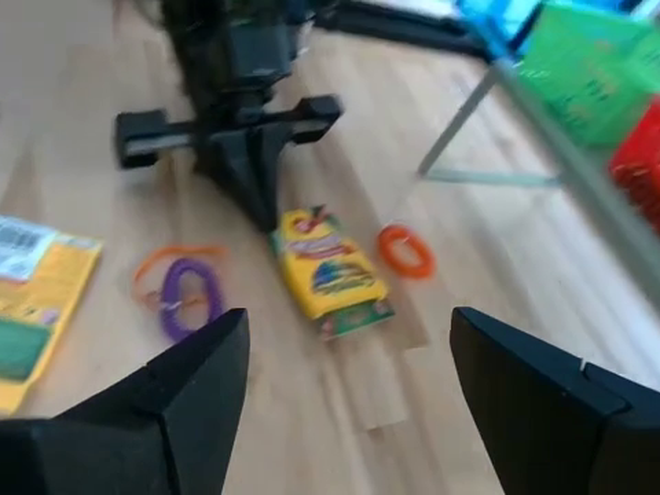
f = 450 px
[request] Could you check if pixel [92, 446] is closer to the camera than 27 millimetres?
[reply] nope
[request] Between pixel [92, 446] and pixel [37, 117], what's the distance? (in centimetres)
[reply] 38.8 centimetres
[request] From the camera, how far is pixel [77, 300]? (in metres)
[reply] 0.267 metres
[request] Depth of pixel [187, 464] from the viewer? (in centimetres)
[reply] 6.6 centimetres
